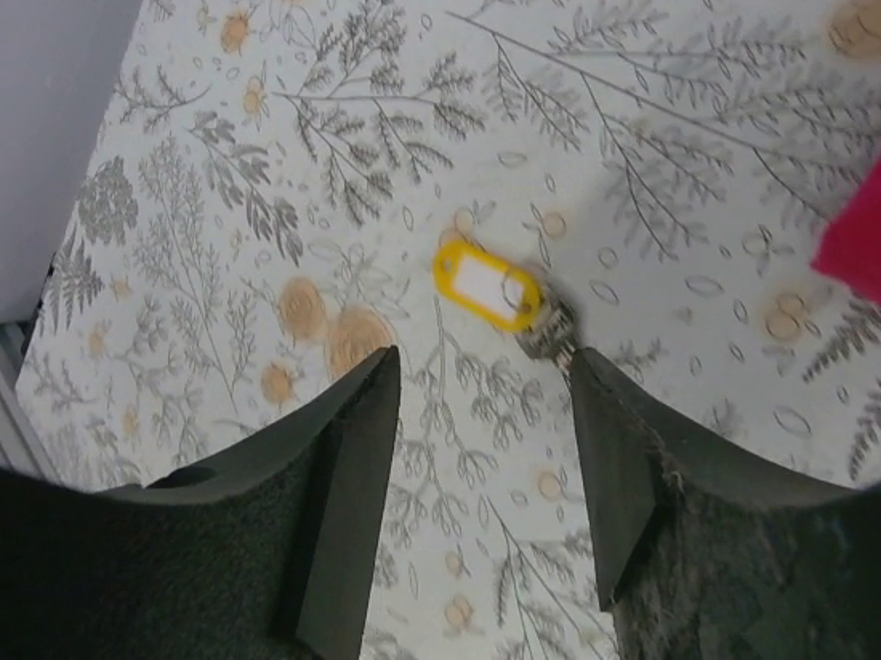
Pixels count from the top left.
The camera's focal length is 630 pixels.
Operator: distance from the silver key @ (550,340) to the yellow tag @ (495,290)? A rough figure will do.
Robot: 27 mm
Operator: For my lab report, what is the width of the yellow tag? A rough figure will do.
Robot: 22 mm
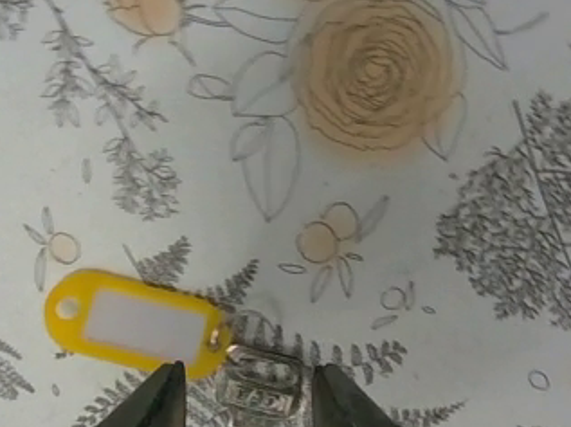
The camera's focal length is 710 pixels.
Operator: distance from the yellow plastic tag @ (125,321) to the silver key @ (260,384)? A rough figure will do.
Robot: 40 mm
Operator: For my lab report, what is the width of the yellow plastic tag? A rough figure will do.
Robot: 21 mm
